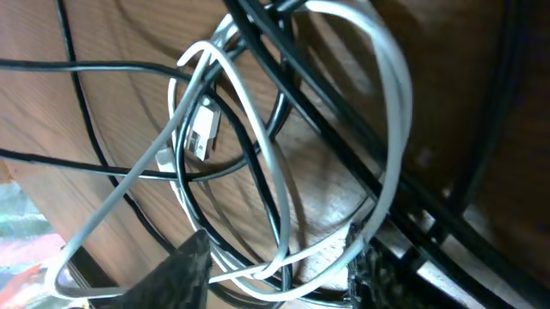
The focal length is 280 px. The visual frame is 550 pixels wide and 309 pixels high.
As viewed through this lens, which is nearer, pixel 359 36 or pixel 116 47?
pixel 359 36

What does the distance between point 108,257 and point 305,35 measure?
0.360 meters

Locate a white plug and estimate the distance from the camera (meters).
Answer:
(201, 132), 0.128 meters

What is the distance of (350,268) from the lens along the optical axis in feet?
0.291

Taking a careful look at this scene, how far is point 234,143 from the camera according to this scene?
12.4cm

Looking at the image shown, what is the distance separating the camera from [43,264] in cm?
77.0

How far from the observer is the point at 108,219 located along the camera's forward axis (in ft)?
0.918

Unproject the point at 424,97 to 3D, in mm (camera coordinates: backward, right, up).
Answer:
(-74, 40, 15)

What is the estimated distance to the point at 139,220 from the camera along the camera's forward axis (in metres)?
0.215

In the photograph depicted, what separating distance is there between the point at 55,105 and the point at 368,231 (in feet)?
0.994

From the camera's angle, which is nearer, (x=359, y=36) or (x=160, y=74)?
(x=359, y=36)

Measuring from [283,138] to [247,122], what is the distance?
0.019 m

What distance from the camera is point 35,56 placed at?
0.807 ft

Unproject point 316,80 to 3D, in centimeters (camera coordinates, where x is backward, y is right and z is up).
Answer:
(-7.9, 1.2, 2.1)

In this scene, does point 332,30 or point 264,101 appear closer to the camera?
point 332,30

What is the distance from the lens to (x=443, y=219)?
0.074m

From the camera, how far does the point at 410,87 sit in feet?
0.228

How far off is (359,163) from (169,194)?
135 millimetres
